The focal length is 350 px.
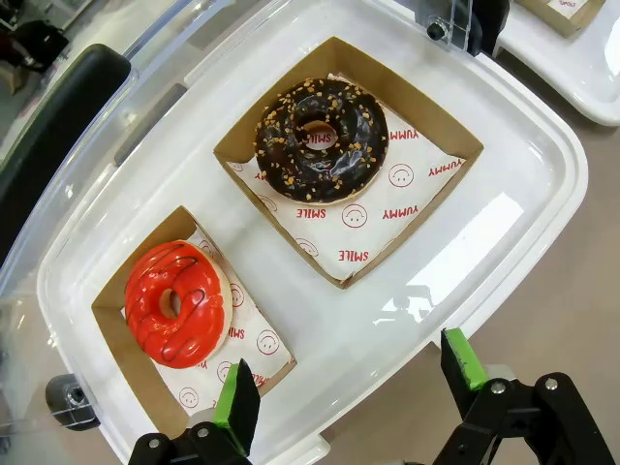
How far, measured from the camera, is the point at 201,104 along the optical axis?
0.286 meters

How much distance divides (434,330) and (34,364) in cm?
42.6

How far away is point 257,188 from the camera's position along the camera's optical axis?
0.245m

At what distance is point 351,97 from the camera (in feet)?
0.722

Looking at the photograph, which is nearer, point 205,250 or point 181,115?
point 205,250

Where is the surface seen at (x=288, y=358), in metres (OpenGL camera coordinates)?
(-0.015, -0.087, -0.241)

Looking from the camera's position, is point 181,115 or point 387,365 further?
point 181,115

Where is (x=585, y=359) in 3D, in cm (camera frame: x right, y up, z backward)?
(21.1, -9.3, -19.6)

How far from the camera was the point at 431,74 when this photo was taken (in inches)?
9.09

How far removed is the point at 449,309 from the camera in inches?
8.36

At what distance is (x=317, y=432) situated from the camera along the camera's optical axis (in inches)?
8.30

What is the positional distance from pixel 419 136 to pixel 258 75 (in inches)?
5.72

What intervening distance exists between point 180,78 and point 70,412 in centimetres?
32.3

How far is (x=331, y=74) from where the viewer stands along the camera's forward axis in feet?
0.813

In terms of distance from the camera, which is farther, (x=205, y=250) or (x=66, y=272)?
(x=66, y=272)

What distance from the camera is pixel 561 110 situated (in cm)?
21.9

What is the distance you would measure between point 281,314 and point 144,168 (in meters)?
0.182

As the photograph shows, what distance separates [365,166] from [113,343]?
24.1cm

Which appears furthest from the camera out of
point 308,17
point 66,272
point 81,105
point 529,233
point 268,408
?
point 66,272

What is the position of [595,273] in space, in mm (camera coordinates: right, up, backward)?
(217, -28, -202)

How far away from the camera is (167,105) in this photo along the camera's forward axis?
0.289 metres

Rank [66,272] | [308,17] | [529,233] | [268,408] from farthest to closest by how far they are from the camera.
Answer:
[66,272] → [308,17] → [268,408] → [529,233]
